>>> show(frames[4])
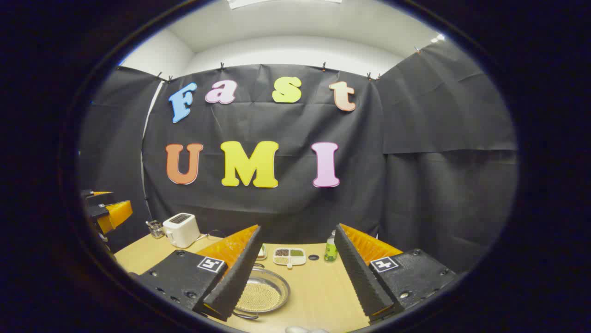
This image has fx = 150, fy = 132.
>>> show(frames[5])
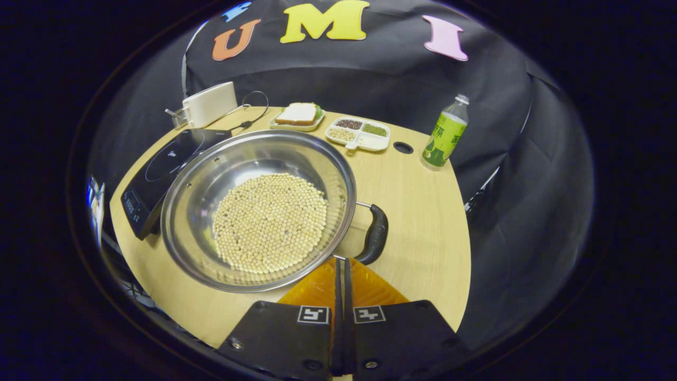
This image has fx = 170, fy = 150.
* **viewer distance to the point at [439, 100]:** 46 cm
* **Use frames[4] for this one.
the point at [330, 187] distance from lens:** 89 cm
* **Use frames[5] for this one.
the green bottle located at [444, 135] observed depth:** 28 cm
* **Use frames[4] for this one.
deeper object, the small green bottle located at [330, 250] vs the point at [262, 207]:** the point at [262, 207]
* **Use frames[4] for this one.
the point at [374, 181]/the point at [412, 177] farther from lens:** the point at [374, 181]
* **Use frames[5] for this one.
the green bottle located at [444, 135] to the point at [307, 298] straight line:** 38 cm
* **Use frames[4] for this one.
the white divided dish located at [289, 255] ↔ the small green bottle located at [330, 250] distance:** 21 cm
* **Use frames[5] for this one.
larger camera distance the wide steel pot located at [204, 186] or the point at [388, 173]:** the point at [388, 173]
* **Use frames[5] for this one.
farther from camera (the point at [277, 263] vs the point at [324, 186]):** the point at [324, 186]
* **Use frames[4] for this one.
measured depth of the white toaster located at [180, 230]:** 50 cm
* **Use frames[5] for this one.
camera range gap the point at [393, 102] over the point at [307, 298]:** 45 cm
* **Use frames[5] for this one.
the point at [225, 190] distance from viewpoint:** 23 cm
